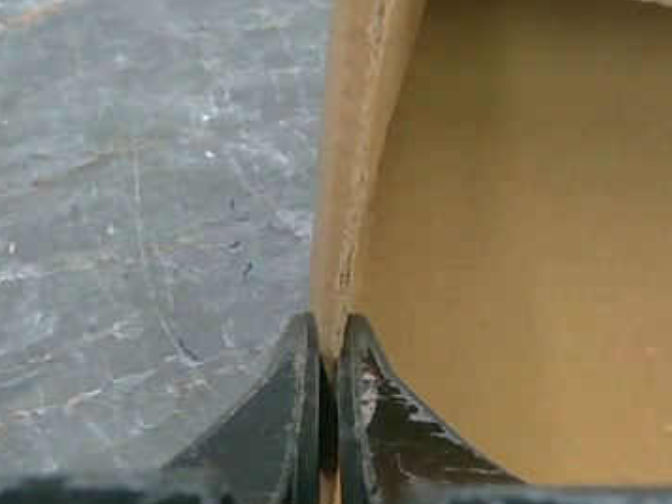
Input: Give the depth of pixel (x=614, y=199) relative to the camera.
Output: Depth: 17.7 centimetres.
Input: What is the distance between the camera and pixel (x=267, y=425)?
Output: Pixel (x=267, y=425) sits about 9.2 centimetres away.
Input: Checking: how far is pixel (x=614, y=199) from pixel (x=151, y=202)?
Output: It's about 20.1 centimetres.
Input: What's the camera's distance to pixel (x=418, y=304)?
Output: 18.7 centimetres from the camera.
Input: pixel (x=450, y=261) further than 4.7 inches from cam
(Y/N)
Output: Y.
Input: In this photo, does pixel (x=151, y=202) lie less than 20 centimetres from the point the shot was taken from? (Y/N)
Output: N.
